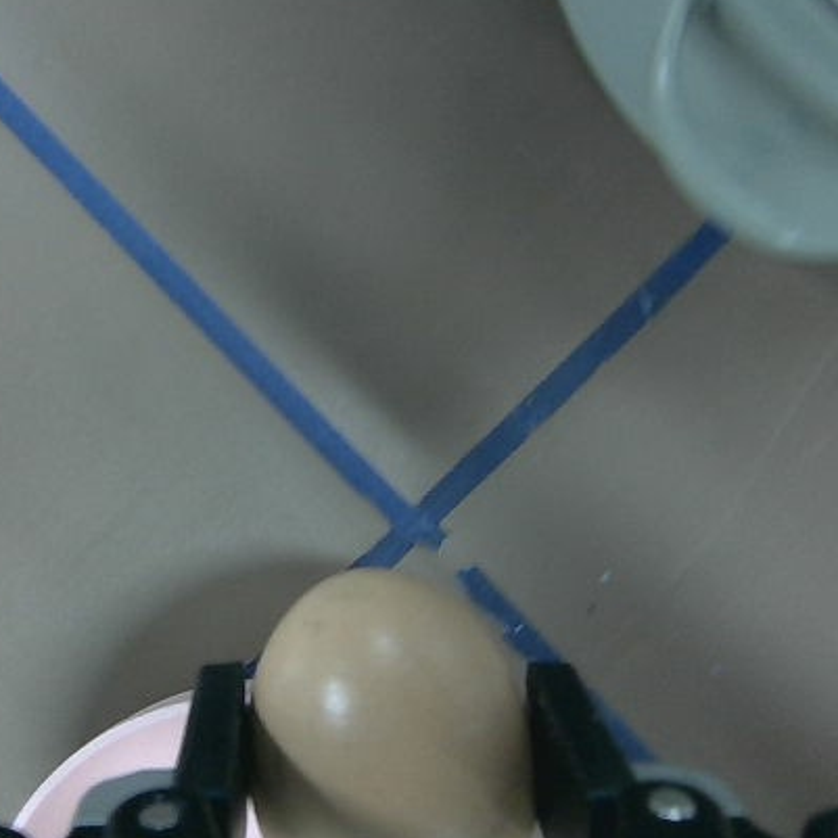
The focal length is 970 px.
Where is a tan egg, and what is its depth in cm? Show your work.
Position in the image: (393, 749)
Edge pixels: (258, 723), (525, 723)
Span in the image = 525 − 258 = 267 px
Real span ≈ 3.9 cm
Depth = focal length × real span / span in the image = 970 × 3.9 / 267 = 14.2 cm
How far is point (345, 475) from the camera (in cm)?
32.3
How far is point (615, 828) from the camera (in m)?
0.113
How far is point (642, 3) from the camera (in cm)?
22.4
